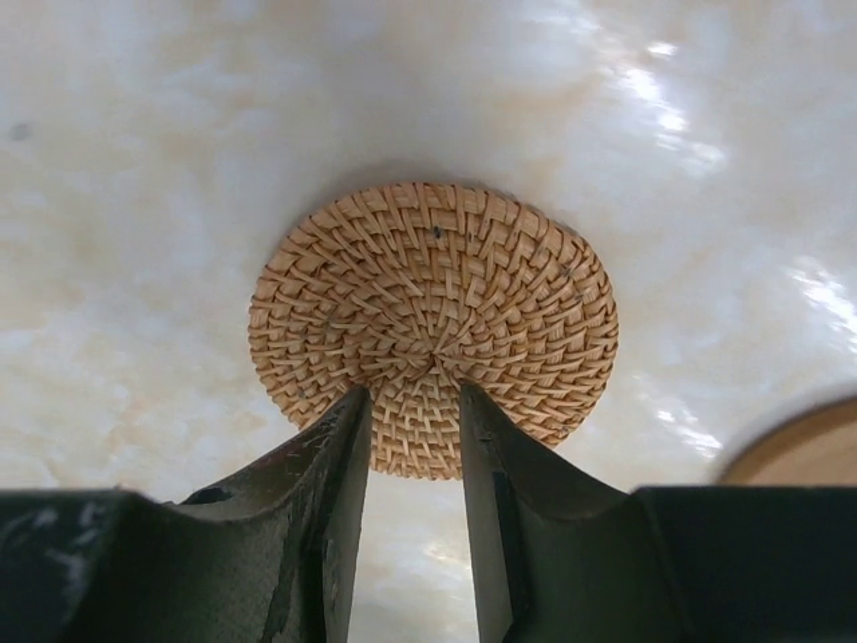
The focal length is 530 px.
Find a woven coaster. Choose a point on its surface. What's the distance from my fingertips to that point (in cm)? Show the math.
Where the fingertips would meet: at (415, 397), depth ≈ 14.9 cm
Woven coaster: at (411, 288), depth ≈ 14.0 cm
Forward = object depth - fingertip depth = 14.0 - 14.9 = -0.9 cm
Right of the fingertips ≈ -0.1 cm
Down from the fingertips ≈ -3.0 cm
Straight-line distance = √(forward² + right² + down²) = √((-0.9)² + (-0.1)² + (-3.0)²) = 3.1 cm
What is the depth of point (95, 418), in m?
0.171
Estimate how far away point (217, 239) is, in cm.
13.5
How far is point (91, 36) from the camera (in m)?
0.111
